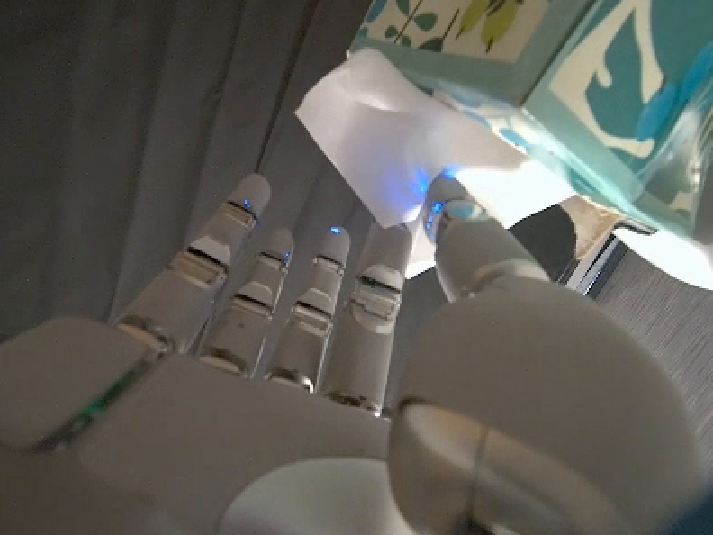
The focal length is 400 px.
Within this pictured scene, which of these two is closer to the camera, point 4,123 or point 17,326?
point 4,123

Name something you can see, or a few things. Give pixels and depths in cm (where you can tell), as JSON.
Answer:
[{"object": "box", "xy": [611, 54]}, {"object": "tissue", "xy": [384, 152], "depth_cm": 13.4}]

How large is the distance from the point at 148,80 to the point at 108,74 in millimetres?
51

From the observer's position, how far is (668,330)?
1.87 meters

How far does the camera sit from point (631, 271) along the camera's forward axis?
81.12 inches

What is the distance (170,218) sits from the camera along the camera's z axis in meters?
0.67

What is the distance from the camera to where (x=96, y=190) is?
2.032 feet

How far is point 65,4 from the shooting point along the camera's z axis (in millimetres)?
532

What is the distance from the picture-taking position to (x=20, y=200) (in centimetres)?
59.2

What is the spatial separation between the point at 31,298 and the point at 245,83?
0.48 m

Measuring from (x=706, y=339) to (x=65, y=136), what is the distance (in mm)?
2278

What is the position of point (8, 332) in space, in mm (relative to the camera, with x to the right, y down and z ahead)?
(-582, 101, 654)

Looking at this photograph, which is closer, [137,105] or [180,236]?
[137,105]

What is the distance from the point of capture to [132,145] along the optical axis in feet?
2.01

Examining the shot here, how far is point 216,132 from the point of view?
2.122 ft

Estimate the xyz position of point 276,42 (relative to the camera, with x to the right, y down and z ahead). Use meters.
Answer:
(-0.124, -0.317, 0.629)

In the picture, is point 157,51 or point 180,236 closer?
point 157,51

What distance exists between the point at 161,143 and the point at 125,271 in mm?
212
